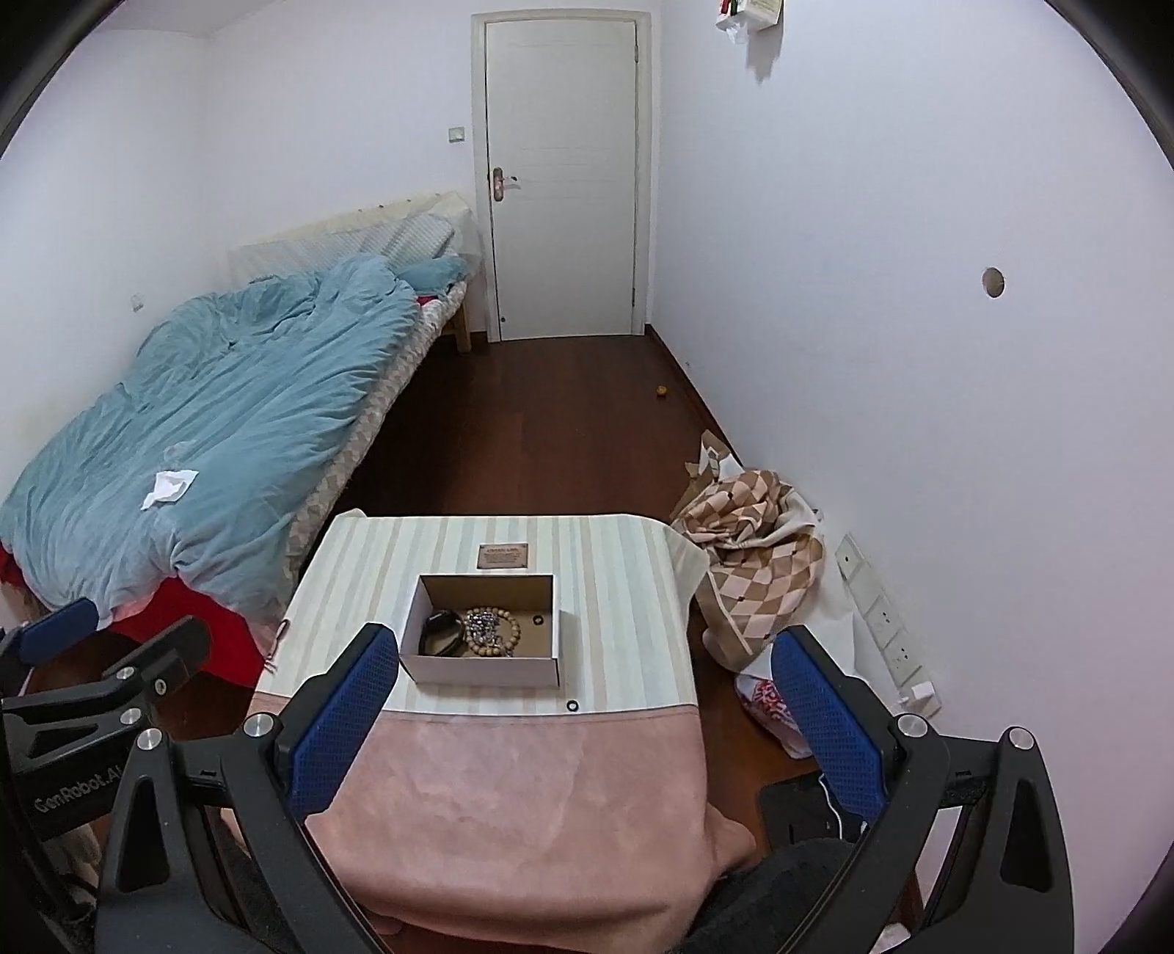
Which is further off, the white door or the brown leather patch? white door
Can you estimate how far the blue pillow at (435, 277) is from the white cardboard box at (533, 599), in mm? 1768
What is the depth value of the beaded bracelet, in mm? 552
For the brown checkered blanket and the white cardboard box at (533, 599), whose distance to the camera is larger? brown checkered blanket
